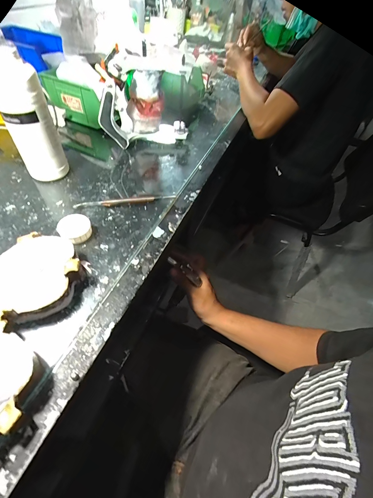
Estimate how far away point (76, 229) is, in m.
0.34
